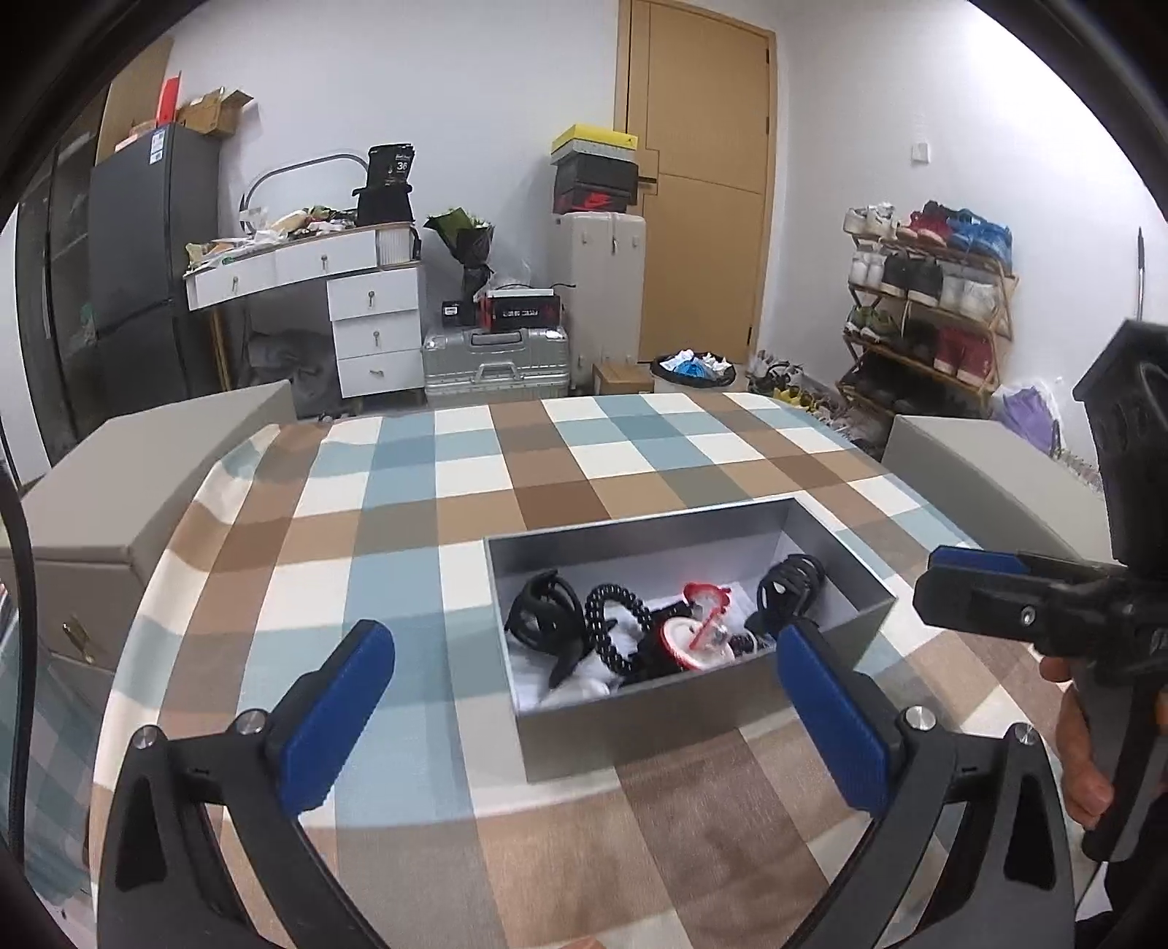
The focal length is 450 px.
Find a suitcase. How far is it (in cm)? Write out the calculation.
Position in the image: (472, 367)
Edge pixels: (424, 370), (568, 360)
Size in the image = √((568 - 424)² + (370 - 360)²) = 144 px
Physical size ≈ 46.3 cm
Depth = focal length · physical size / size in the image = 450 · 46.3 / 144 = 144.7 cm
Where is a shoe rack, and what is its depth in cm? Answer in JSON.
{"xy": [934, 314], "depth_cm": 110.7}
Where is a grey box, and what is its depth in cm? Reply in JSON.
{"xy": [647, 555], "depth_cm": 23.7}
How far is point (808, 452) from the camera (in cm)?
45.3
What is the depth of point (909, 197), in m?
1.12
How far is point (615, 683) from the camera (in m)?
0.20
